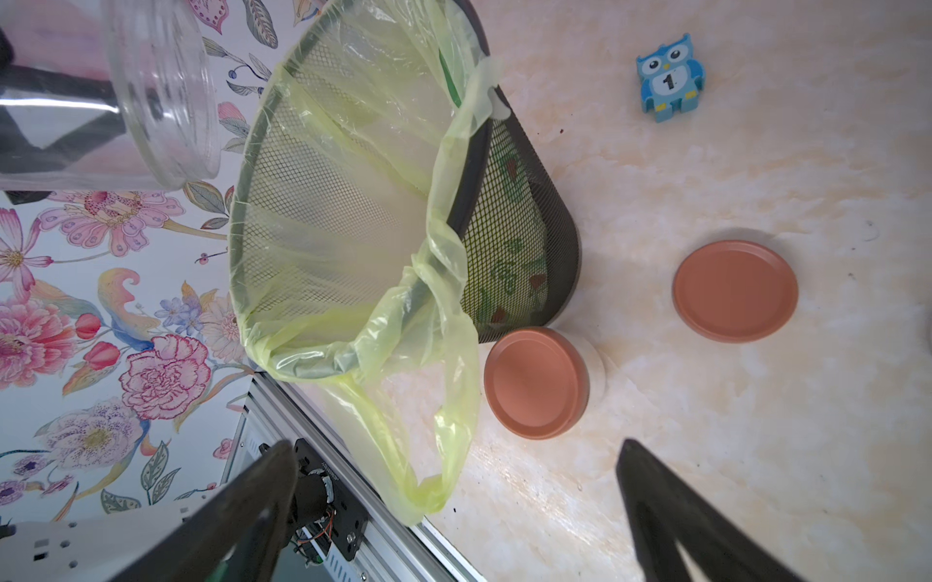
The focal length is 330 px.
(1) The bag seen at (442,301) — how much sideways and how much up or down to line up? (Unit: cm)
Solution: 0.6 centimetres to the left / 2.4 centimetres up.
(2) What's the approach distance from the fingertips to the lined bin seen at (530,212)? (Unit: cm)
Solution: 16.4 centimetres.
(3) Robot self-check: advance 2 centimetres in gripper direction; still short of the bag seen at (442,301)? Reply YES or NO.
Solution: YES.
(4) Before grasping the lined bin seen at (530,212), should you move the gripper right? Reply YES or NO.
Solution: YES.
(5) Up or down, in the image from the gripper's camera, to point the fingers at the lined bin seen at (530,212)?
Solution: Up.
